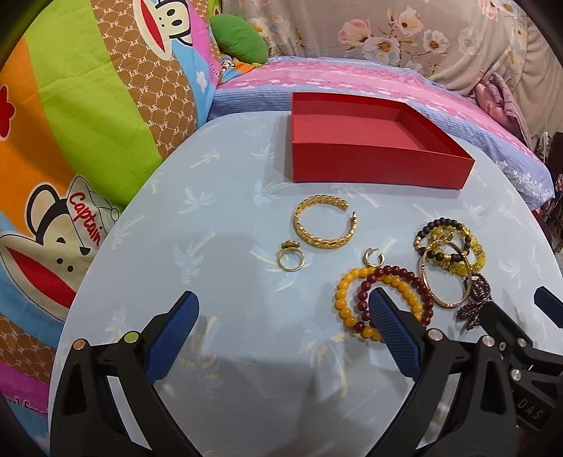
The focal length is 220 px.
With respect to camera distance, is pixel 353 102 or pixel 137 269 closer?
pixel 137 269

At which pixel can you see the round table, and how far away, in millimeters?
(225, 266), 168 millimeters

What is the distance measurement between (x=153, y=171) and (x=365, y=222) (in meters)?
0.308

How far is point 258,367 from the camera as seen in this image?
11.7cm

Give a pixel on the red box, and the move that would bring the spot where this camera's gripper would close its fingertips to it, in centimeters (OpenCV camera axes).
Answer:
(372, 166), offset (9.6, -10.1, 7.8)

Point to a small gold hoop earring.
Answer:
(372, 259)

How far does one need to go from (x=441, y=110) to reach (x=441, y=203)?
0.428 m

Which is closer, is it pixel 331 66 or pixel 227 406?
pixel 227 406

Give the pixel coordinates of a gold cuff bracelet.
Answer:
(324, 224)

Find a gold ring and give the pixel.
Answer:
(291,260)

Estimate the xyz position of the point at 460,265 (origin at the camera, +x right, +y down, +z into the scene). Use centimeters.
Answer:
(16.2, 3.4, 14.4)

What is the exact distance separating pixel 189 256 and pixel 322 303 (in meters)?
0.116

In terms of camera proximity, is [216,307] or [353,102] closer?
[216,307]

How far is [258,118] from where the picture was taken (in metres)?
0.387

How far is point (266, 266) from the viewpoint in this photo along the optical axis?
16.8 cm

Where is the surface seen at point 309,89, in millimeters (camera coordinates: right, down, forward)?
(64, -319, 423)

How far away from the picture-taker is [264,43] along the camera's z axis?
2.428 ft

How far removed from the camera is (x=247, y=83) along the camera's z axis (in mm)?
487

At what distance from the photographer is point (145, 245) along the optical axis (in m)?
0.185

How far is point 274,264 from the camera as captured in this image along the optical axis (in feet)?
0.553

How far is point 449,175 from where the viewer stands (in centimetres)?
20.5

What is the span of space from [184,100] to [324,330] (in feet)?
1.385
